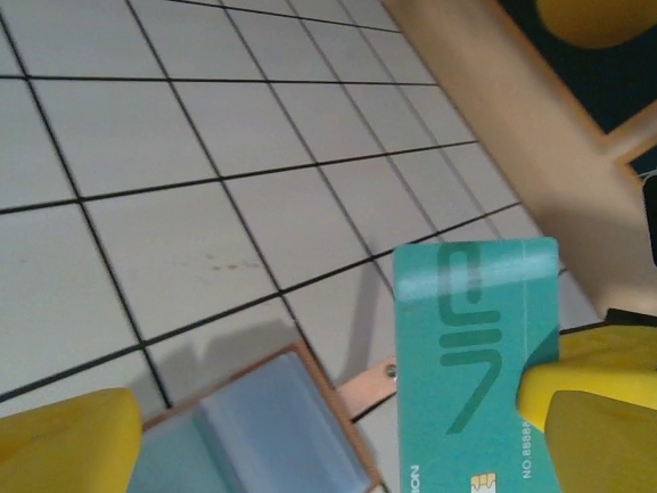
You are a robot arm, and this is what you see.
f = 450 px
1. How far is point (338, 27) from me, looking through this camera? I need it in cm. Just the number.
55.9
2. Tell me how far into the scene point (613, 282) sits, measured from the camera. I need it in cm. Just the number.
57.3
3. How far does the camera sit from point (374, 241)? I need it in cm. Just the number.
39.7
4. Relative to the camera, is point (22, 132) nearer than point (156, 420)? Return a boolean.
False
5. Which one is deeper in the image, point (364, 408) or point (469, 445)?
point (364, 408)
